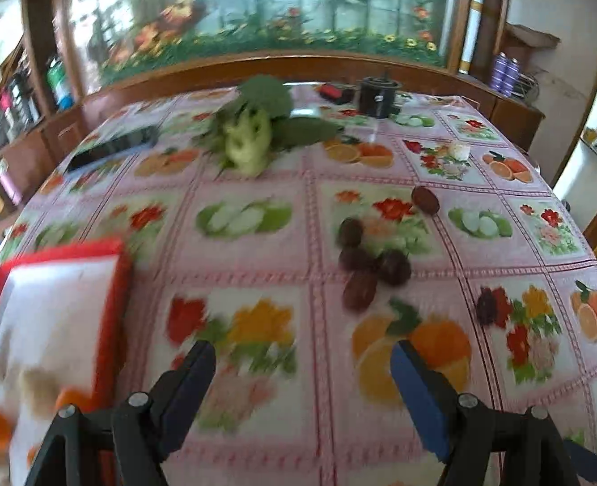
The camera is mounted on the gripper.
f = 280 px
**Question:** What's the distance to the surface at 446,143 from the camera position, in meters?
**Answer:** 0.354

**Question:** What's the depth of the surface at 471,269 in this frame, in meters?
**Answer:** 0.201

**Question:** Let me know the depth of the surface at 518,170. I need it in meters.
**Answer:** 0.308

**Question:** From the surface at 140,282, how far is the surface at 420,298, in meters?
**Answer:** 0.216

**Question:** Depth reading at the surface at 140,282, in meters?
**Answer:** 0.192

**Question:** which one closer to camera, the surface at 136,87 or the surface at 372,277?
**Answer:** surface at 372,277

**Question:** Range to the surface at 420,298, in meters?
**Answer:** 0.183

